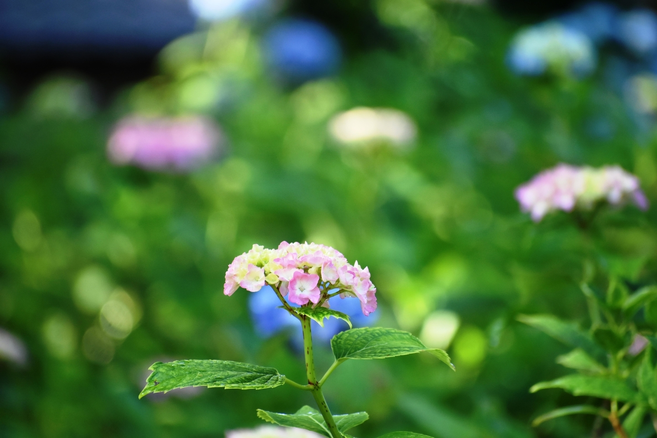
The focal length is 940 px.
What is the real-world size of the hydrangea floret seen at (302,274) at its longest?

~102 millimetres

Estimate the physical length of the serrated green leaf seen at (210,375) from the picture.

~92 millimetres

